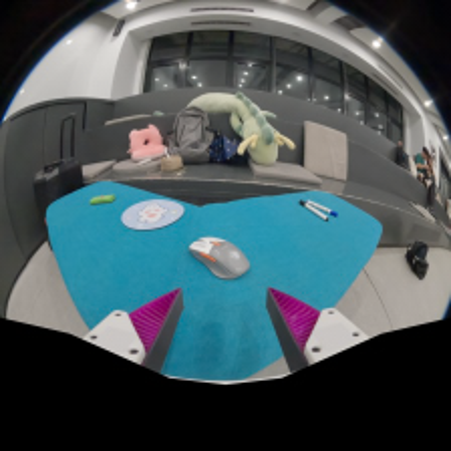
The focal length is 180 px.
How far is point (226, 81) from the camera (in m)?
2.104
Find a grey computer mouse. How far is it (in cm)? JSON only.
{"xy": [222, 256], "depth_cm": 30.9}
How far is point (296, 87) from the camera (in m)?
2.101
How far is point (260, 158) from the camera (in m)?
1.087
